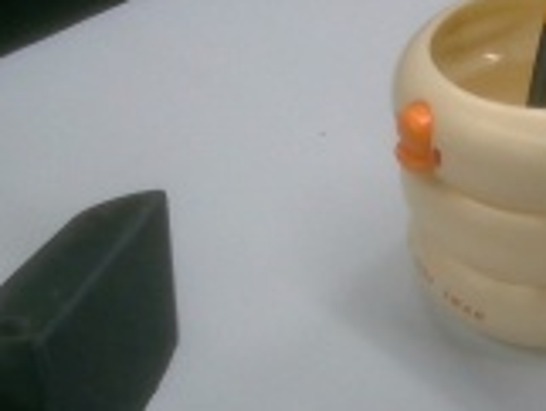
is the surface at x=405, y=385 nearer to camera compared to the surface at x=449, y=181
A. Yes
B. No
B
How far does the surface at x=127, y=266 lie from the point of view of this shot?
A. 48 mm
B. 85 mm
B
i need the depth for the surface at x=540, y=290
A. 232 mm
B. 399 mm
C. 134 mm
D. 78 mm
A
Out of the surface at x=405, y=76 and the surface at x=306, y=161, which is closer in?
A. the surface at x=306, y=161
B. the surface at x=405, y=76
B
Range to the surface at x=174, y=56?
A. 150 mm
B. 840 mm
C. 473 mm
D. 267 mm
C
